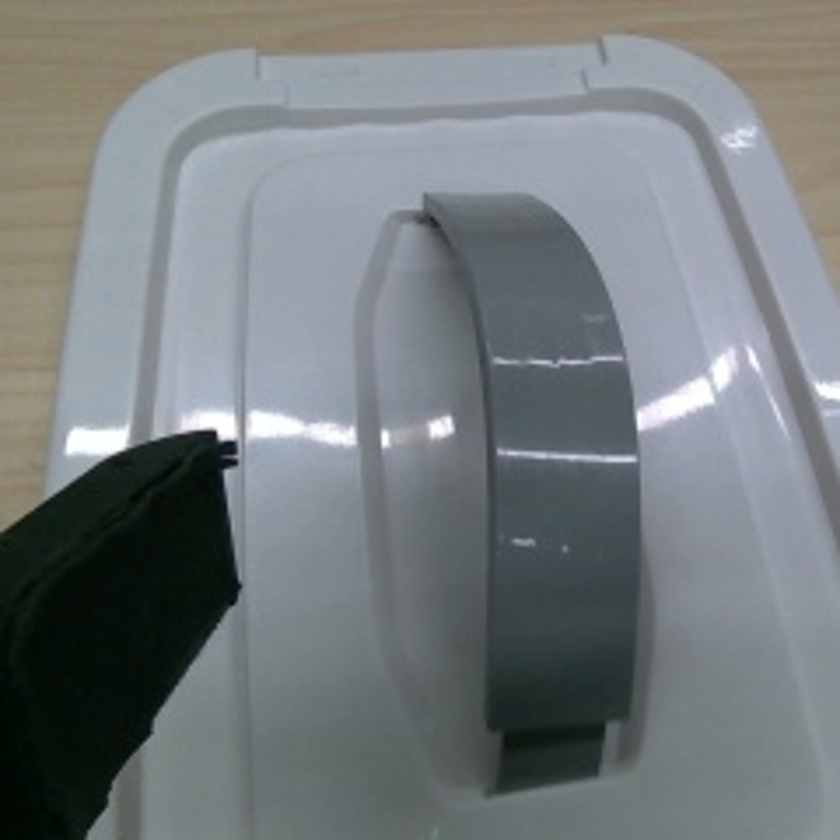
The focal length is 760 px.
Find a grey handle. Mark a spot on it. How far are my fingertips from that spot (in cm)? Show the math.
Where the fingertips would meet: at (597, 470), depth ≈ 11.4 cm
Grey handle: at (561, 474), depth ≈ 11.7 cm
Forward = object depth − fingertip depth = 11.7 − 11.4 = 0.3 cm
Right of the fingertips ≈ -0.5 cm
Down from the fingertips ≈ 0.1 cm
Straight-line distance = √(forward² + right² + down²) = √(0.3² + (-0.5)² + 0.1²) = 0.6 cm
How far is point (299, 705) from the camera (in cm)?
13.3
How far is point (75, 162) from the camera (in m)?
0.19
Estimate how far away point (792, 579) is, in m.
0.15
